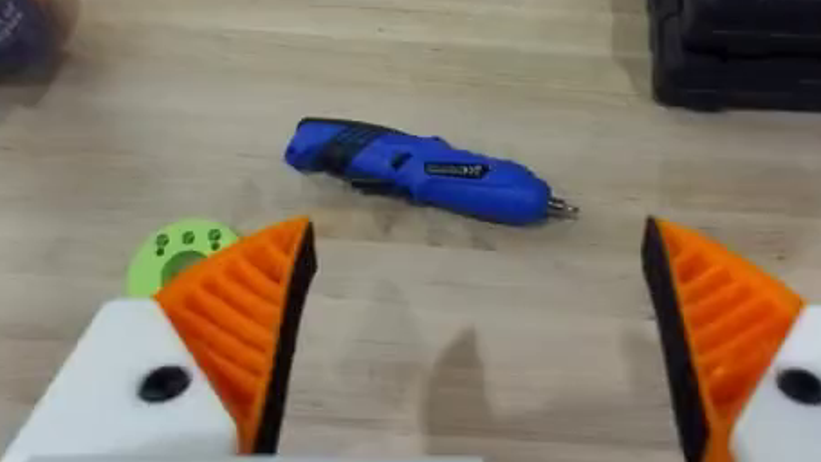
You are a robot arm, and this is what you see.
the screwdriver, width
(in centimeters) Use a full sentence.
The span of the screwdriver from edge to edge is 5.3 cm.
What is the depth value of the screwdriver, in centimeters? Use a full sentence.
The estimated depth of the screwdriver from the camera is 48.7 cm.
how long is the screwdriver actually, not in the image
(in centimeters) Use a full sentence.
The estimated length of the screwdriver is 22.4 cm.
